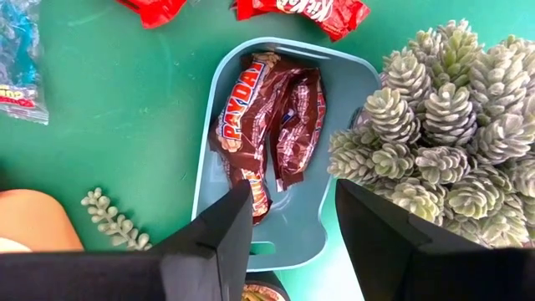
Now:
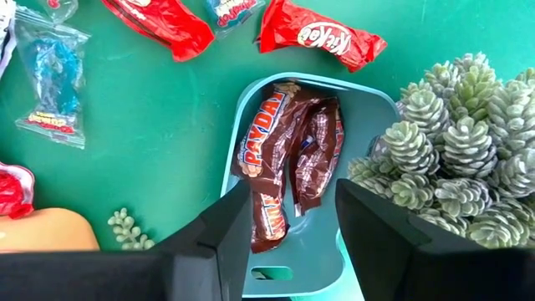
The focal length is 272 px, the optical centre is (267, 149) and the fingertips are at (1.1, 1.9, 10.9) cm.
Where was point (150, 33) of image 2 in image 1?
out of view
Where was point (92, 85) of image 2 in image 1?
[52, 54]
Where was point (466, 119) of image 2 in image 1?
[447, 85]
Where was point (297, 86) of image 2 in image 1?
[276, 56]
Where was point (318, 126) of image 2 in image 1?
[299, 98]
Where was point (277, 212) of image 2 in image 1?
[258, 188]
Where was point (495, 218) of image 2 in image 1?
[472, 184]
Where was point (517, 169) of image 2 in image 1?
[496, 134]
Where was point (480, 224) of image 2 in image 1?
[458, 191]
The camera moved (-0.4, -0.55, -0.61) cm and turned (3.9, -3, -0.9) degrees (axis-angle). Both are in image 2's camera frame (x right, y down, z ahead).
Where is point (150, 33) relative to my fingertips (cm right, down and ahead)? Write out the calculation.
Same point in image 1: out of view, so can't triangulate
Estimated depth ~ 15.7 cm
Right of the camera = (x - centre x) * depth / focal length = (150 - 267) * 15.7 / 272 = -6.8 cm
Down from the camera = (y - centre y) * depth / focal length = (33 - 149) * 15.7 / 272 = -6.7 cm
From the fingertips = (right, down, depth) - fingertips = (-6.8, -6.7, 15.7) - (1.1, 1.9, 10.9) = (-7.9, -8.6, 4.8) cm
Between the fingers? no
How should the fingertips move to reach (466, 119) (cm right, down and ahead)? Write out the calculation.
Same point in image 1: (447, 85)
Lens distortion: small
Without the rotation = (447, 85) rotated by (-3.9, 3, 0.9) degrees = (466, 105)
Disparity in y = 105 - 119 = -14 px
Pixels from centre = 105 - 149 = -44 px
Depth = (focal length * move down - pixels from centre * move ahead) / disparity = (272 * (-0.55) - (-44) * (-0.61)) / (-14) = (-149.6 - 26.84) / (-14) = -176.44 / (-14) = 12.6 cm
Right of the camera = (x - centre x) * depth / focal length = (466 - 267) * 12.6 / 272 = 9.2 cm
Down from the camera = (y - centre y) * depth / focal length = (119 - 149) * 12.6 / 272 = -1.4 cm
From the fingertips = (right, down, depth) - fingertips = (9.2, -1.4, 12.6) - (1.1, 1.9, 10.9) = (8.1, -3.3, 1.7) cm
Between the fingers? no
